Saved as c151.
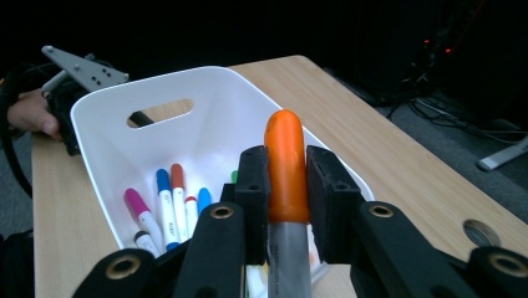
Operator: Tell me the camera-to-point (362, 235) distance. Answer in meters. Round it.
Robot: Depth: 0.06 m.
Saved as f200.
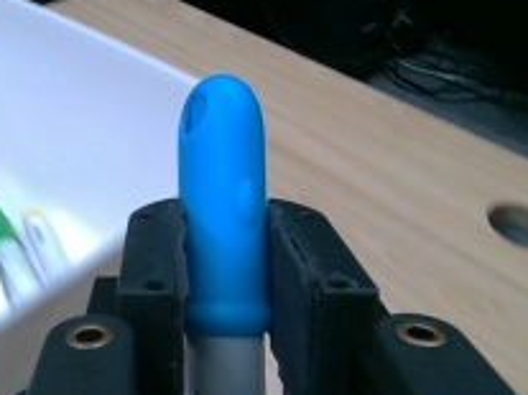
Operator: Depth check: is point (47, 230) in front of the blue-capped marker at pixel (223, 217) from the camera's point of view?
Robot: nope
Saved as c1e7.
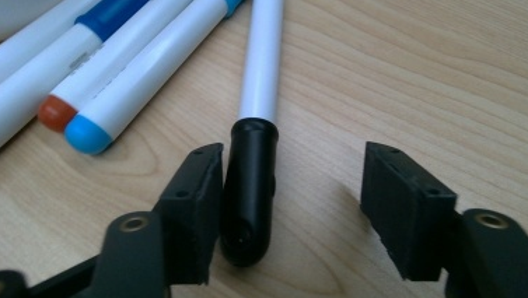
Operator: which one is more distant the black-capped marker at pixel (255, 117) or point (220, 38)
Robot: The more distant is point (220, 38).
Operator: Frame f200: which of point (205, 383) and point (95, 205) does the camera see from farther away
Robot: Point (95, 205) sits farther back.
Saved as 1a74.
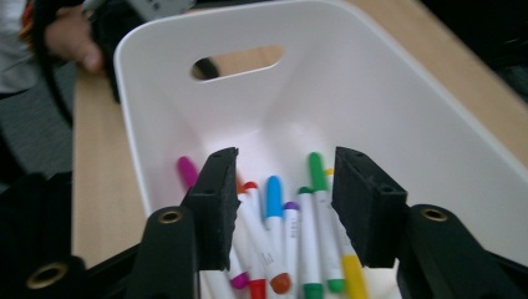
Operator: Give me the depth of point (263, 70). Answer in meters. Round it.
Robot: 0.25 m.
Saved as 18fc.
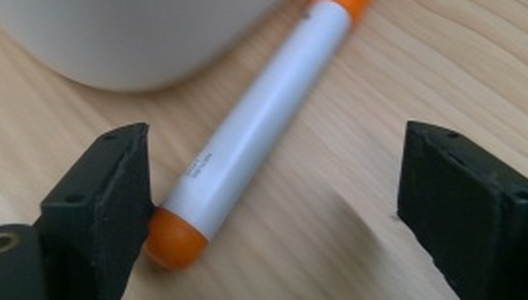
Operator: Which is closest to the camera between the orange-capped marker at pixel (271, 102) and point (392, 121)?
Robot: That's the orange-capped marker at pixel (271, 102).
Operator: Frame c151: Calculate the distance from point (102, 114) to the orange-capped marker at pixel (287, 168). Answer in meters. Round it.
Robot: Looks like 0.26 m.
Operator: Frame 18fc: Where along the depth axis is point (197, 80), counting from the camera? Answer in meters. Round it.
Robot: 0.13 m.
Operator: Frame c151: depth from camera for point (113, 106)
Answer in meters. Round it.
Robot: It's roughly 0.29 m from the lens.
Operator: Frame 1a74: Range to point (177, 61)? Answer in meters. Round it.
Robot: Somewhere near 0.20 m.
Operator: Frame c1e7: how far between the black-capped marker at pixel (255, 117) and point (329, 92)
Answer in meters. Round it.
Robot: ~0.05 m
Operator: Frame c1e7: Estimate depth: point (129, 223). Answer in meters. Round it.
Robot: It's roughly 0.06 m from the lens.
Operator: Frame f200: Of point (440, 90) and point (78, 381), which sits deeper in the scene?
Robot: Looks like point (440, 90).
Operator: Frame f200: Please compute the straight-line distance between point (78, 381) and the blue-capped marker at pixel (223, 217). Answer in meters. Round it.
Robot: It comes to 0.05 m.
